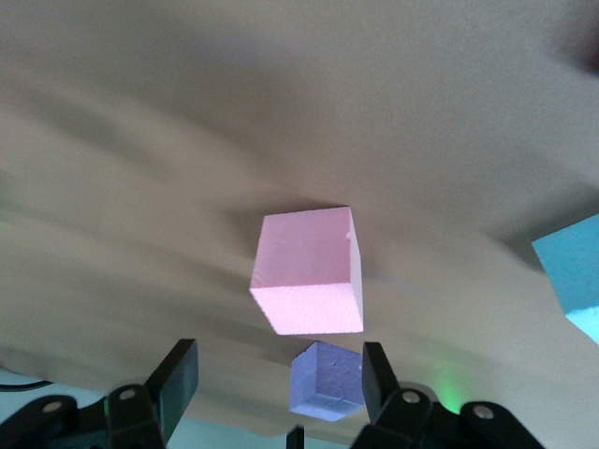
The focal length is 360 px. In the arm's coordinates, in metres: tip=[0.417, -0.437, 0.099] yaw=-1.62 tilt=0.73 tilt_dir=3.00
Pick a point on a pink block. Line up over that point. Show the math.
Pink block: pixel (309, 285)
Spot straight below the gripper: (299, 200)
Offset right in the picture ≈ 0.010 m
Offset up in the picture ≈ -0.008 m
Picture right, in the arm's axes = (cos(yaw), sin(yaw)) = (cos(-1.62), sin(-1.62)) = (-0.049, -0.999)
Picture up, in the arm's axes = (-sin(yaw), cos(yaw)) = (0.999, -0.049)
Move = offset right * picture right + offset up * picture up = 0.010 * (-0.049, -0.999) + (-0.008) * (0.999, -0.049) = (-0.008, -0.010) m
Goal = tip + move = (0.417, -0.437) + (-0.008, -0.010) = (0.409, -0.447) m
Length of the move = sqrt((-0.008)^2 + (-0.010)^2) = 0.013 m
Lined up to begin with (within 0.02 m)? 0.013 < 0.02, so yes
